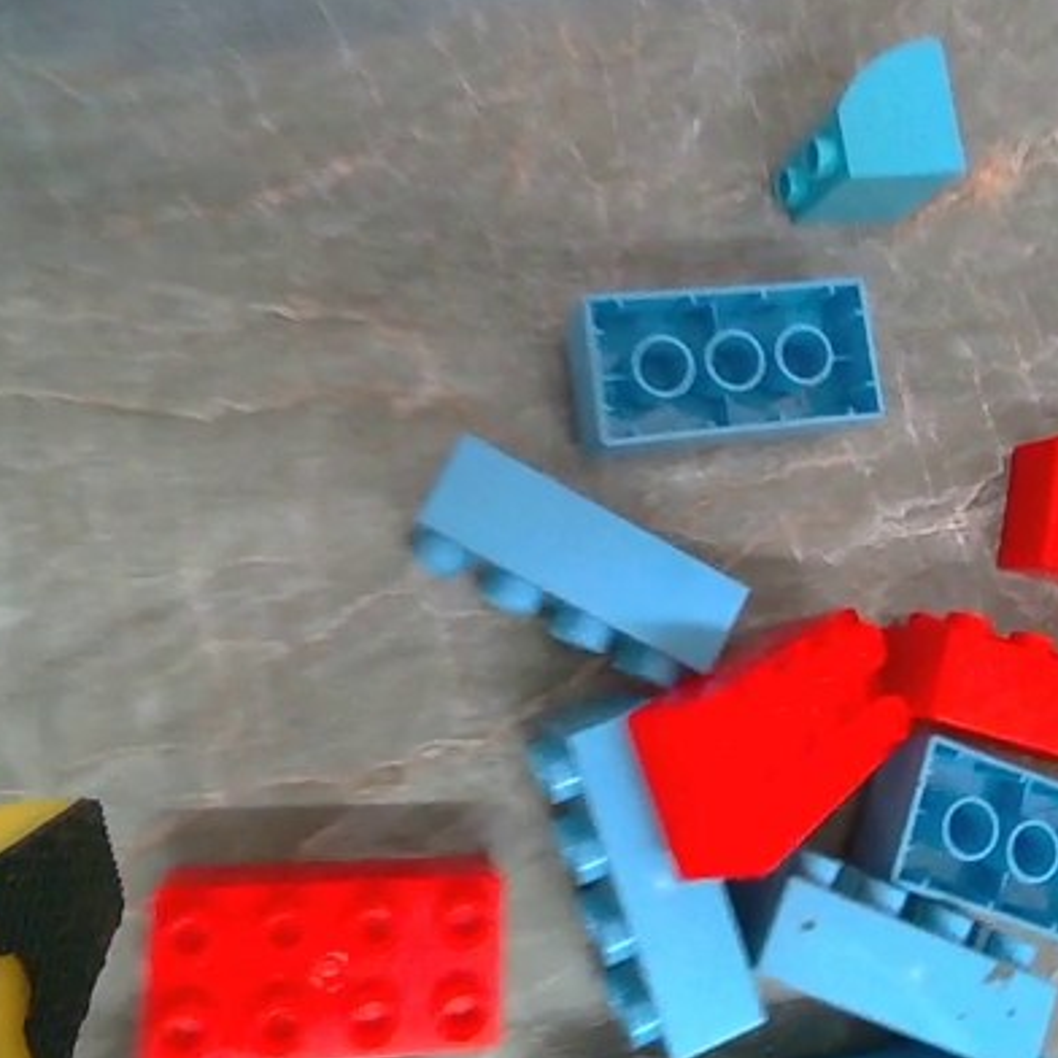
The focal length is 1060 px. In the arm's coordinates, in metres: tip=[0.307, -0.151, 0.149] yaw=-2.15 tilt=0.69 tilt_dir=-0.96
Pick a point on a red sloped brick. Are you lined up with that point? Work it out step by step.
Red sloped brick: at (770, 738)
Going straight down, the gripper lands at: (450, 741)
Error right in the image: about 0.053 m
Error up in the image: about 0.003 m
Image right, in the arm's axes = (cos(yaw), sin(yaw)) = (cos(-2.15), sin(-2.15)) = (-0.547, -0.837)
Image up, in the arm's axes = (-sin(yaw), cos(yaw)) = (0.837, -0.547)
Move = error right * image right + error up * image up = 0.053 * (-0.547, -0.837) + 0.003 * (0.837, -0.547) = (-0.026, -0.046) m
Goal = tip + move = (0.307, -0.151) + (-0.026, -0.046) = (0.281, -0.197) m
Length of the move = sqrt((-0.026)^2 + (-0.046)^2) = 0.053 m
Lined up (within 0.02 m)? 0.053 >= 0.02, so no
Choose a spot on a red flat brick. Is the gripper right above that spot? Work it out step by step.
Red flat brick: at (319, 967)
Going straight down, the gripper lands at: (450, 741)
Error right in the image: about -0.025 m
Error up in the image: about -0.037 m
Image right, in the arm's axes = (cos(yaw), sin(yaw)) = (cos(-2.15), sin(-2.15)) = (-0.547, -0.837)
Image up, in the arm's axes = (-sin(yaw), cos(yaw)) = (0.837, -0.547)
Move = error right * image right + error up * image up = -0.025 * (-0.547, -0.837) + (-0.037) * (0.837, -0.547) = (-0.017, 0.041) m
Goal = tip + move = (0.307, -0.151) + (-0.017, 0.041) = (0.290, -0.110) m
Length of the move = sqrt((-0.017)^2 + 0.041^2) = 0.044 m
Lined up (within 0.02 m)? 0.044 >= 0.02, so no
